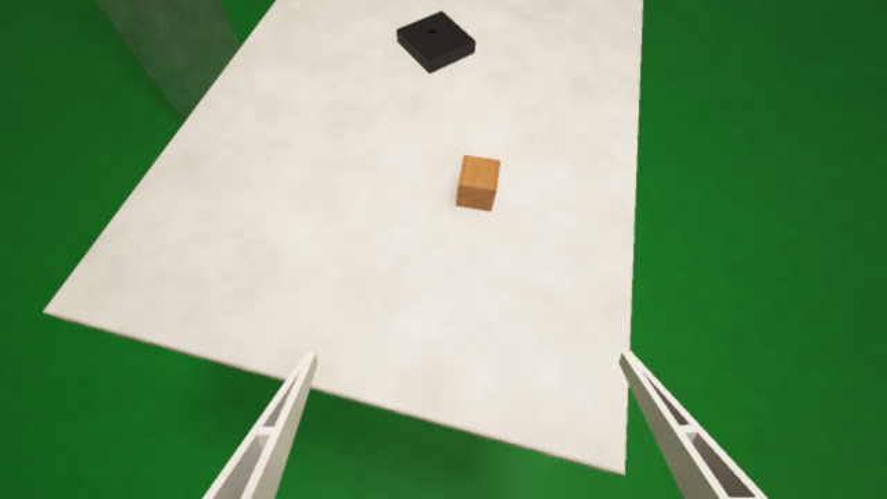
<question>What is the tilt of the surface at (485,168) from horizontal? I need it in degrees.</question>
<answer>~0 deg.</answer>
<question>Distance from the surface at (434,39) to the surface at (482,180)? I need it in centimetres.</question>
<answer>~24.3 cm.</answer>
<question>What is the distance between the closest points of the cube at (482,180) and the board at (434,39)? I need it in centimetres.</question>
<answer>~16.6 cm.</answer>
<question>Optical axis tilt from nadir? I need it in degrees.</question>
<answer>~27 deg.</answer>
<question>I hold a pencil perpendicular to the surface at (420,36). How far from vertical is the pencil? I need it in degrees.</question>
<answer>~0 deg.</answer>
